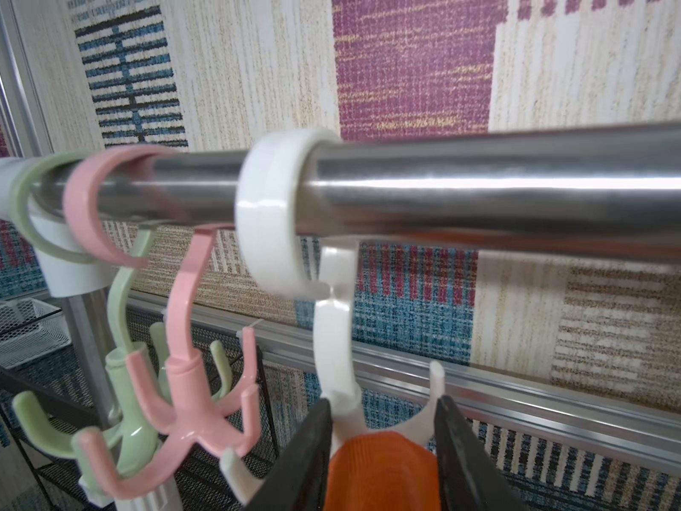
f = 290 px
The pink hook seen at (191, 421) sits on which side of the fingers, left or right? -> left
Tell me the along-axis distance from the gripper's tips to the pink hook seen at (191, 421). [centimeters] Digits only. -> 1.5
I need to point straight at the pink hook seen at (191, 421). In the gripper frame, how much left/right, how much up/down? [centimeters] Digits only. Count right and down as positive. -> -8.2, 2.5
